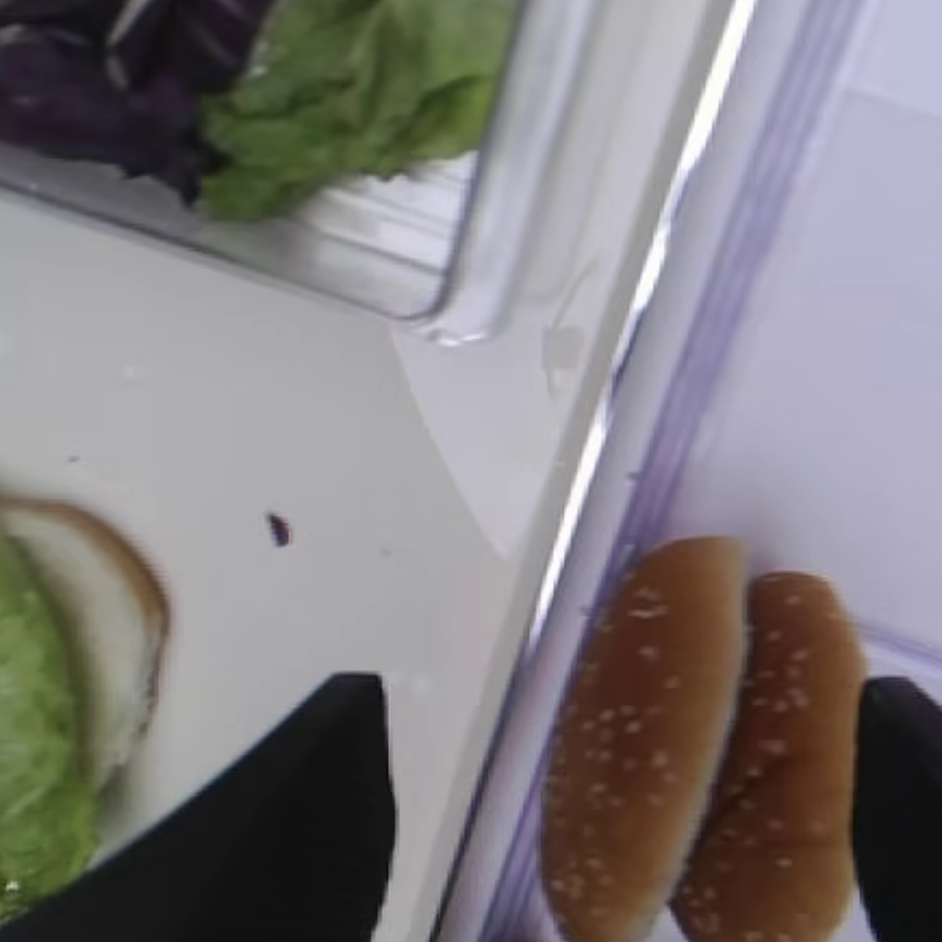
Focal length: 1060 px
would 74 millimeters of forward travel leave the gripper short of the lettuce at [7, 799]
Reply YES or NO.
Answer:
YES.
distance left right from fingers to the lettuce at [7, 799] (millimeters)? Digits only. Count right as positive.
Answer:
-159
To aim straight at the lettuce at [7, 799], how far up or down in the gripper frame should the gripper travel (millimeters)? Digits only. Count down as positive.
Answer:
109
